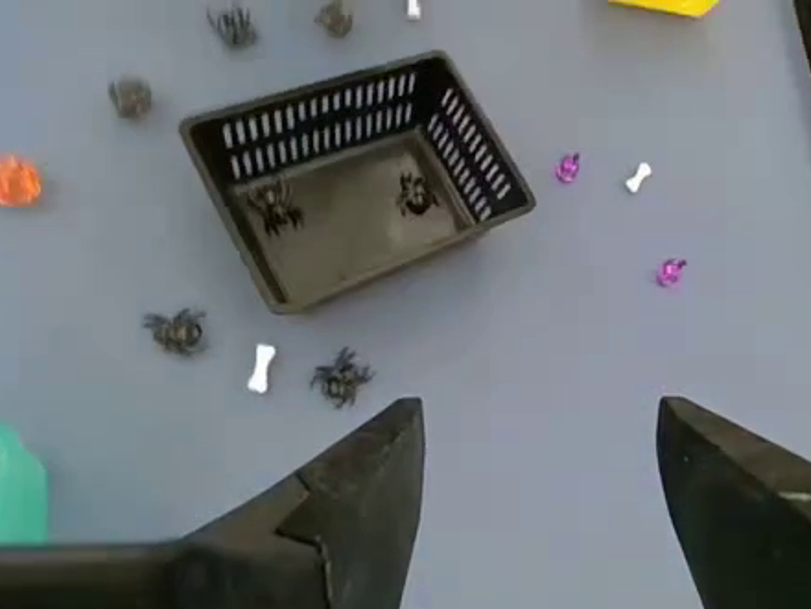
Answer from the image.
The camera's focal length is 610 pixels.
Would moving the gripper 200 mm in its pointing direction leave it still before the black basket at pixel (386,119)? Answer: yes
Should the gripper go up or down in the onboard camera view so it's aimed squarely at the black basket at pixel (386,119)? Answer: up
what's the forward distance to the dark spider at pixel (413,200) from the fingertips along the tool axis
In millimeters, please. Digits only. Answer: 279
